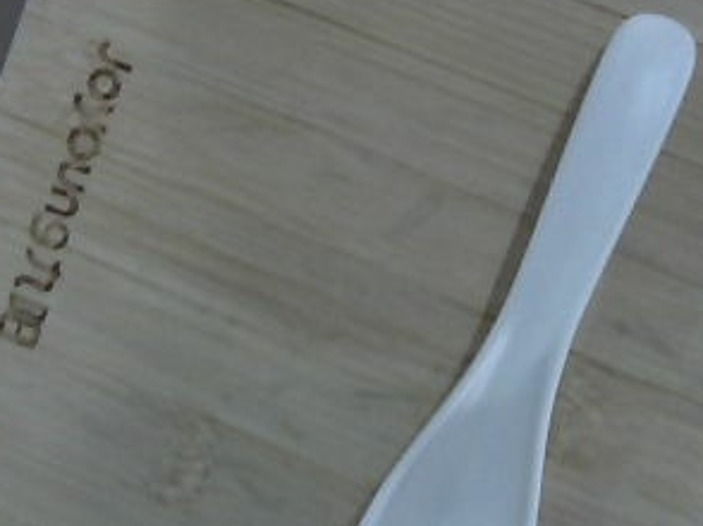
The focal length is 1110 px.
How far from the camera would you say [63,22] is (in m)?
0.245

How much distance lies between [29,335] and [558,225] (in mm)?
124

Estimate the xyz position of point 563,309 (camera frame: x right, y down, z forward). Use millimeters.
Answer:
(41, 9, 217)

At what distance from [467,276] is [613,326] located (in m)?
0.032

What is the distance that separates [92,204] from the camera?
0.250m

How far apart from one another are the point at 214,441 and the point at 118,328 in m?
0.033

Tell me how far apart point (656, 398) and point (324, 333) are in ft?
0.235

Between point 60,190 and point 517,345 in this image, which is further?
point 60,190

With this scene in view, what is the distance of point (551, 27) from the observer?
225mm

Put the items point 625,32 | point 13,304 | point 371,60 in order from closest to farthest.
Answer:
point 625,32 → point 371,60 → point 13,304

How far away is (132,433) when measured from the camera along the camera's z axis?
0.256m

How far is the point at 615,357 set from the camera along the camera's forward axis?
0.232 m

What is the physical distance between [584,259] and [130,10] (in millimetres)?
112

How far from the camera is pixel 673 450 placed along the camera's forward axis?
233 mm

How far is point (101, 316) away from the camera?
25.3 cm

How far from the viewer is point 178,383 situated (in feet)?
0.827

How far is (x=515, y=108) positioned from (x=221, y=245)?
7.1 cm

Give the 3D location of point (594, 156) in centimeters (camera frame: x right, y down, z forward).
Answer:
(4.7, -2.0, 21.0)

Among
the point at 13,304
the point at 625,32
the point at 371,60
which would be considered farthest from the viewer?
the point at 13,304

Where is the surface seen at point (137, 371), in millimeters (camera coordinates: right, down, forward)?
(-48, 24, 254)

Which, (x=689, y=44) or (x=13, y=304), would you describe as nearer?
(x=689, y=44)

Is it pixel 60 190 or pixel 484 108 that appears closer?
pixel 484 108

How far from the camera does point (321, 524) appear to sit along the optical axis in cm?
25.0
